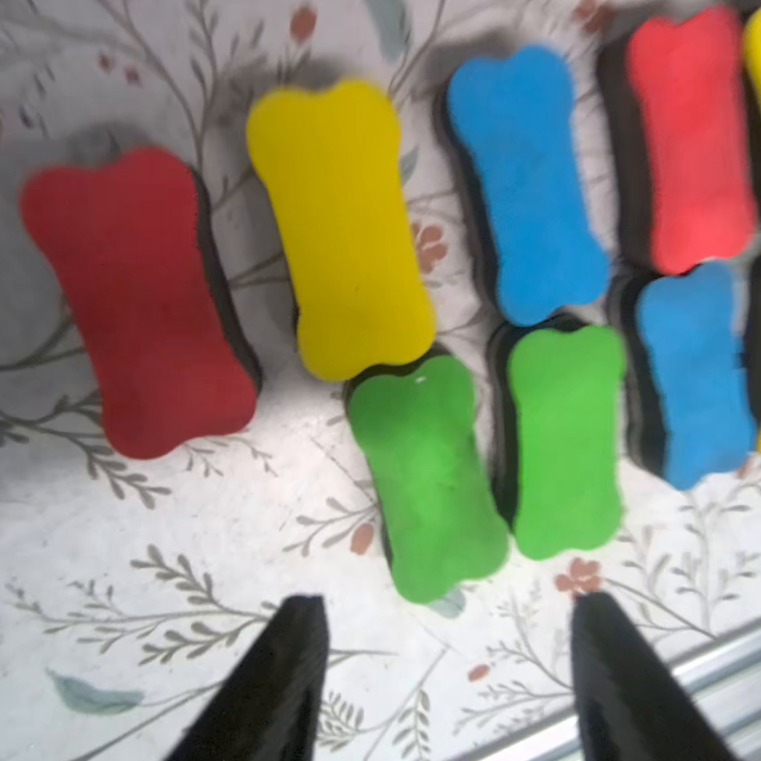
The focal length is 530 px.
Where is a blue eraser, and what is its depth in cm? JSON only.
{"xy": [512, 100], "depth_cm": 14.2}
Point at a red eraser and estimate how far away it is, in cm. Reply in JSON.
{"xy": [116, 223], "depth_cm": 12.1}
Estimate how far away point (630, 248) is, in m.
0.17
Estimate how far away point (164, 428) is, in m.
0.13
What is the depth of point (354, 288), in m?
0.14
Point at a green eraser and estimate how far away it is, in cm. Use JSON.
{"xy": [407, 412], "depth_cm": 14.9}
